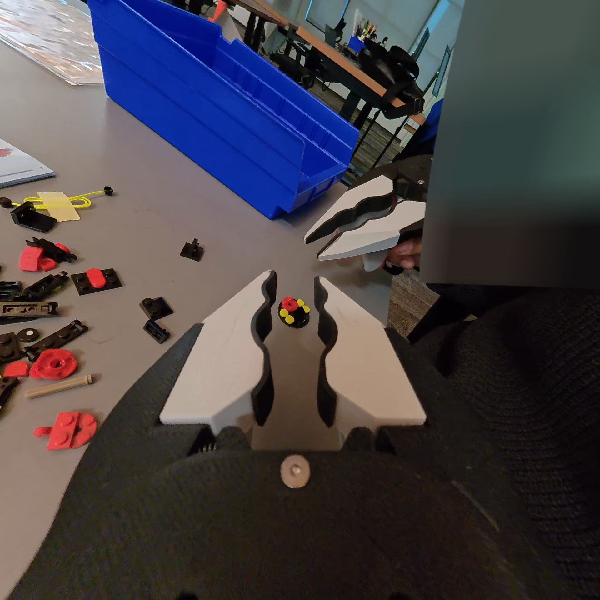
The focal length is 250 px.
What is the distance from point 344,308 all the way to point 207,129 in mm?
291

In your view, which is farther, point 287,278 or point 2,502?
point 287,278

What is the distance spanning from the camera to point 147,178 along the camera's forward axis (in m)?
0.263

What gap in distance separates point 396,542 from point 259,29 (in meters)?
4.574

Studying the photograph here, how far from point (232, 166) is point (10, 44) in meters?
0.293

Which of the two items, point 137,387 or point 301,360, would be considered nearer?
point 137,387

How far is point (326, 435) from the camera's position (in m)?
0.184

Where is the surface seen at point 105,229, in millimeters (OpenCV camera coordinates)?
(-157, -57, 204)

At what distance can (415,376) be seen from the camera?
75 mm

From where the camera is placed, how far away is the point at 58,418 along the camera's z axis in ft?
0.401

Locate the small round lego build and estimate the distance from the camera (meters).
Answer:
[294, 312], 0.236 meters

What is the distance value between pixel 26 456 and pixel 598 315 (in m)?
0.317

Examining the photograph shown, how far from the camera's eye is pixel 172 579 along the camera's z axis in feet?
0.125

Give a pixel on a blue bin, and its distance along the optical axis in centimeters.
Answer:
[211,107], 26.4 centimeters

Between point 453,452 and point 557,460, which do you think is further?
point 557,460

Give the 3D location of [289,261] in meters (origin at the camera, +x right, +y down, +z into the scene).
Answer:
(-0.012, -0.044, 0.287)

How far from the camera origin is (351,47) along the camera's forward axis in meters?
1.817

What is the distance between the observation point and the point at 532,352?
18.4cm

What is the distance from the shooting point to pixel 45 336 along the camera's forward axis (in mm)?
145
